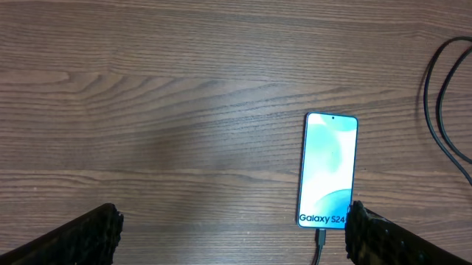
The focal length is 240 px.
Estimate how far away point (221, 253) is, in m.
0.321
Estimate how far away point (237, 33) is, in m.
0.326
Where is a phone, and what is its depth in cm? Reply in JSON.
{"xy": [328, 157], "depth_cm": 33.0}
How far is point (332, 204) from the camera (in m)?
0.330
